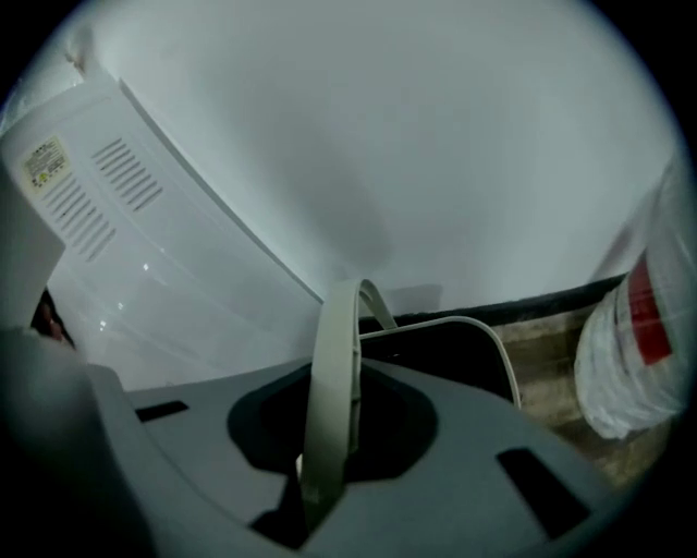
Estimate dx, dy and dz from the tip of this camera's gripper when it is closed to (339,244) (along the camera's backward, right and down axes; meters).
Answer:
(-0.098, 0.000, -0.096)

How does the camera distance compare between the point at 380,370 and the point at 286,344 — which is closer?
the point at 380,370

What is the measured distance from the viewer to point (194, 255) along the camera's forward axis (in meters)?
0.174

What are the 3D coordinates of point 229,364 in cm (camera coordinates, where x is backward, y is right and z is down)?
(-19.0, -16.4, 12.2)

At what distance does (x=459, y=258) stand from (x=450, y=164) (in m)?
0.112

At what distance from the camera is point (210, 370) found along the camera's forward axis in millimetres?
167

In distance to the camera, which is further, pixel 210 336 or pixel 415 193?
pixel 210 336

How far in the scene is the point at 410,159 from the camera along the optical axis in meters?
0.111

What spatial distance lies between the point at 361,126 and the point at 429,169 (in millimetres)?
65

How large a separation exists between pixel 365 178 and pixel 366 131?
40 millimetres

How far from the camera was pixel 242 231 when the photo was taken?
0.226 m

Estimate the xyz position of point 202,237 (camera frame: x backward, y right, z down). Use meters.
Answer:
(-0.183, -0.198, -0.058)

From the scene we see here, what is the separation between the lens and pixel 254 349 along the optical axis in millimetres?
228

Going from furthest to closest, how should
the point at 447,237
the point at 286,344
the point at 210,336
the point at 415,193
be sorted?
1. the point at 286,344
2. the point at 210,336
3. the point at 447,237
4. the point at 415,193

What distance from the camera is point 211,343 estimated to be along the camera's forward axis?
177 mm

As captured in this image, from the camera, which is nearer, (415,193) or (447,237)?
(415,193)

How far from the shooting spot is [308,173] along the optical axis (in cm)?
13.9

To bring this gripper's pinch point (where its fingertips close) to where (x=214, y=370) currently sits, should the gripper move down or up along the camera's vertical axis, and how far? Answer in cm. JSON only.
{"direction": "down", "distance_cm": 7.0}

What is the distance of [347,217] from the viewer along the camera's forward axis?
170mm

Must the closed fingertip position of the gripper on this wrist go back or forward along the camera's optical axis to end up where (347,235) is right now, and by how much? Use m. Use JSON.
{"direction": "forward", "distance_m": 0.084}

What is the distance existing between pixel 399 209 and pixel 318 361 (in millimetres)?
147

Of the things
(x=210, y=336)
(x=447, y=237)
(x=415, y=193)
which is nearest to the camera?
(x=415, y=193)

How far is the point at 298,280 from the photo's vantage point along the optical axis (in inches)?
11.91

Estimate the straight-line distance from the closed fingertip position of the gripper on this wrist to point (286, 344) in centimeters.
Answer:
21.3

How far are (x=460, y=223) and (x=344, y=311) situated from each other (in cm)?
14.4

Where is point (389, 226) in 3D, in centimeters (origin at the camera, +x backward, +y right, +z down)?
(-16.7, 4.7, -5.6)

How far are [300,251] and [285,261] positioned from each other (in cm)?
4.5
